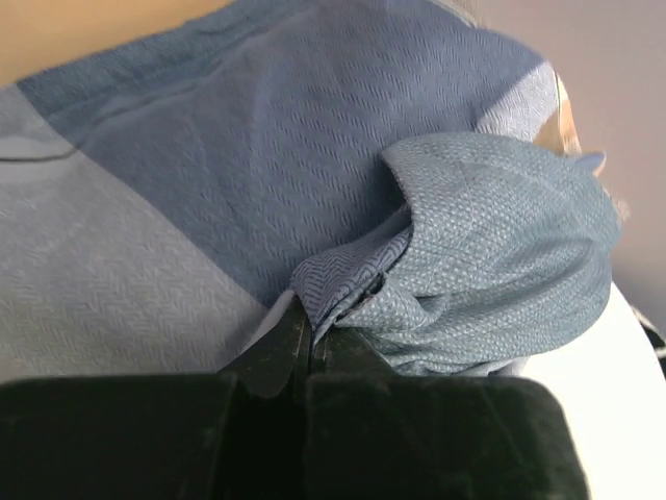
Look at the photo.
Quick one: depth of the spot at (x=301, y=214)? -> 16.1cm.
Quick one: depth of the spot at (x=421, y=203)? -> 12.7cm.
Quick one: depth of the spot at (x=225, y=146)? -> 17.6cm.
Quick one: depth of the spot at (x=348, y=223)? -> 16.1cm.
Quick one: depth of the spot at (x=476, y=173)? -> 14.2cm.
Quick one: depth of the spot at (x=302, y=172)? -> 16.6cm.
